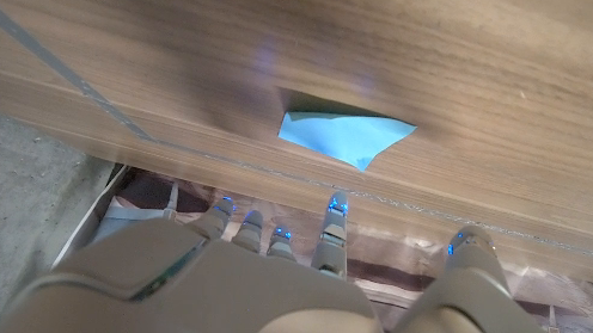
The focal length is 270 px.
From where this photo was taken, how far away is the note? Roughly is fine. (Use 'n/a' if it's out of view.) Roughly 181 millimetres.
320 millimetres — is point [215, 93] closer than that to the camera? Answer yes or no. Yes.
Now find how far point [4, 240] is from point [421, 278]. Roughly is fine. Roughly 750 millimetres.
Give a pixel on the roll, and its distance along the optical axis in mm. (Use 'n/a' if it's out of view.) n/a
